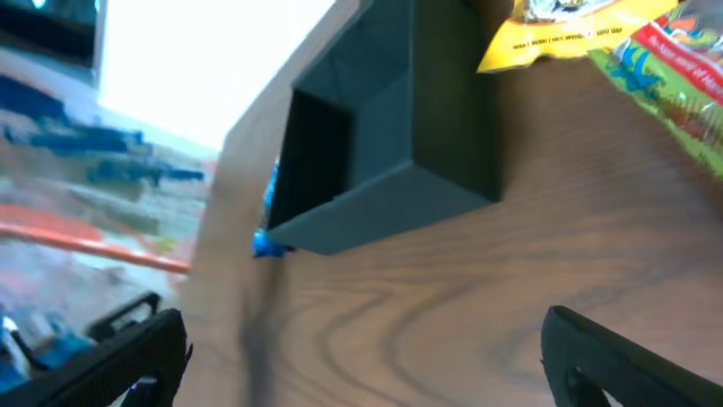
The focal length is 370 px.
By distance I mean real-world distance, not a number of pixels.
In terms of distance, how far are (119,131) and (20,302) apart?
0.532 m

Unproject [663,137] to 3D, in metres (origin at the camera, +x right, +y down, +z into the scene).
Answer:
(0.146, -0.031, 0.173)

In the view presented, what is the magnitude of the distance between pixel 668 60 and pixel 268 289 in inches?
18.09

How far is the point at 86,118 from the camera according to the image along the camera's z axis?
1087 millimetres

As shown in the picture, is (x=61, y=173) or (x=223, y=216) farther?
(x=61, y=173)

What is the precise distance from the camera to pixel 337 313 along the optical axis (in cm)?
34.9

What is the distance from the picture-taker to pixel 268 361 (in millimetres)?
432

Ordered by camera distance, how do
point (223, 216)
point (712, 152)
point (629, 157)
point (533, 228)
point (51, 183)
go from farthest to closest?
1. point (51, 183)
2. point (223, 216)
3. point (533, 228)
4. point (629, 157)
5. point (712, 152)

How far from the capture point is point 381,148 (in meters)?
0.372

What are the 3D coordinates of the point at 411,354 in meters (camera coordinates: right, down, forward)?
(0.038, 0.108, 0.260)

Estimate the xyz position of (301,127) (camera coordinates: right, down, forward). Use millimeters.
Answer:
(-63, -82, 404)

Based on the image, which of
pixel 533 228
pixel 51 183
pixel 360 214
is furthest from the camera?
pixel 51 183

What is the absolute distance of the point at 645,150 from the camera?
17.8 centimetres

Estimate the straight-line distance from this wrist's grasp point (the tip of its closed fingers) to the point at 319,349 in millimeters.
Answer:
283

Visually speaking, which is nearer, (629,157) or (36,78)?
(629,157)

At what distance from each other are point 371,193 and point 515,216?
3.56 inches

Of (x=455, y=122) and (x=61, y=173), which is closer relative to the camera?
(x=455, y=122)

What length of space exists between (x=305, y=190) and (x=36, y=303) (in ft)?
3.361

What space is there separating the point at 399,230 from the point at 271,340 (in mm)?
246

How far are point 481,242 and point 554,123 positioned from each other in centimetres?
8.6

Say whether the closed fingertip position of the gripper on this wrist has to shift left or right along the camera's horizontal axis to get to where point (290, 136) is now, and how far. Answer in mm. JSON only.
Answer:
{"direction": "left", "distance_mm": 72}

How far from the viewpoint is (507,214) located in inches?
9.07

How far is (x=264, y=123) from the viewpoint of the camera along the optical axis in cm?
77.6

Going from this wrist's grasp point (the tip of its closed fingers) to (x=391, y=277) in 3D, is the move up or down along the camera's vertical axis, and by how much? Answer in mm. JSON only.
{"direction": "down", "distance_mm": 27}

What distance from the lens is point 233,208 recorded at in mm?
772

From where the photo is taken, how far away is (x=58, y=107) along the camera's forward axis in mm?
1052

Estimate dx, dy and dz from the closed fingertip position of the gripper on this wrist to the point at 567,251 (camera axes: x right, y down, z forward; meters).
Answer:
(0.112, -0.008, 0.099)
